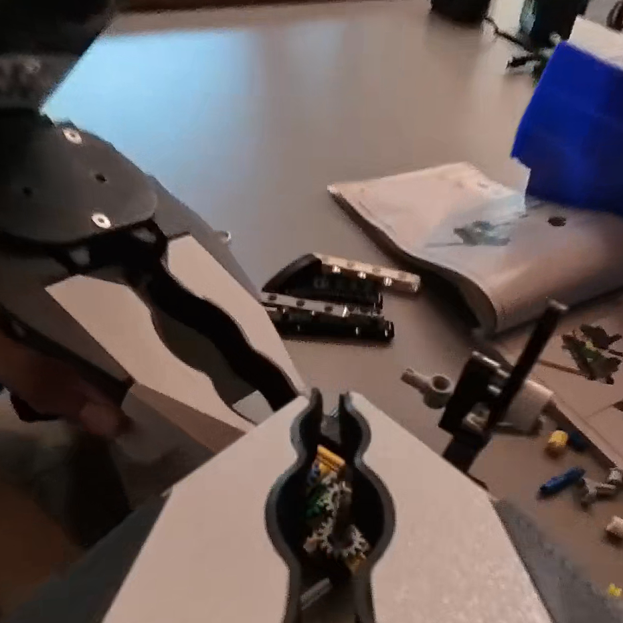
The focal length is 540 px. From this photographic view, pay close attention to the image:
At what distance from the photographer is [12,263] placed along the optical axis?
17.6cm

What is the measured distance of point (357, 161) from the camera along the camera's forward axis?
46.2 cm

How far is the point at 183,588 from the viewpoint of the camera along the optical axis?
2.77 inches

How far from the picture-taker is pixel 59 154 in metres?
0.212

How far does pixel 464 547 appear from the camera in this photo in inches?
3.03

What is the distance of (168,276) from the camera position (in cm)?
20.7

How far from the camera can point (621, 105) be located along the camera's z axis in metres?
0.333
